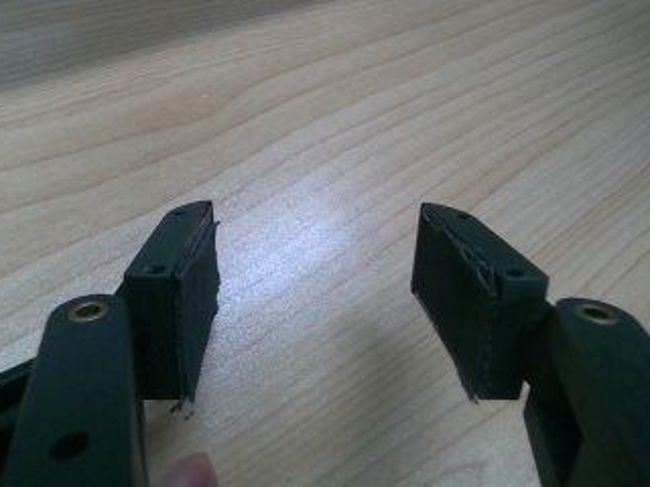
**Who's farther from the camera here, the surface at column 460, row 45 or the surface at column 15, row 356?**
the surface at column 460, row 45

**Say the depth of the surface at column 447, row 305.**
roughly 3.6 inches

**Depth-wise, which is further back, the surface at column 648, row 143 or the surface at column 222, row 279?**
the surface at column 648, row 143

**Which is at a greater distance from the camera, the surface at column 96, row 343 or the surface at column 185, row 181?**
the surface at column 185, row 181

**In three-dimensional space, how far apart are the surface at column 648, row 143 and the surface at column 222, row 279?**
roughly 7.5 inches

